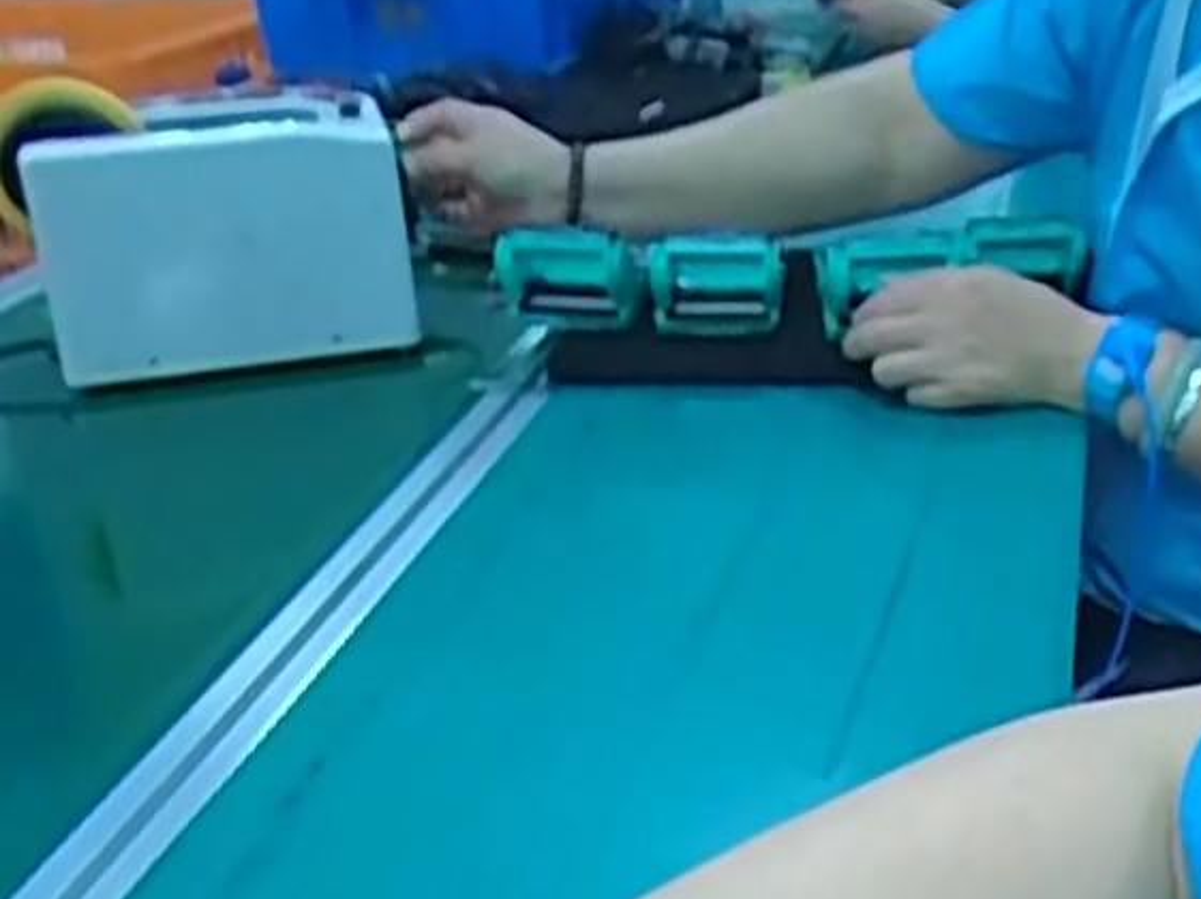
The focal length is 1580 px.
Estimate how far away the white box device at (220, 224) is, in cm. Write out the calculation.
Edges: (38, 258), (405, 211)
Physical size ≈ 23.5 cm
Size in pixels = √((405 - 38)² + (258 - 211)²) = 370 px
Depth = focal length × physical size / size in pixels = 1580 × 23.5 / 370 = 100.4 cm
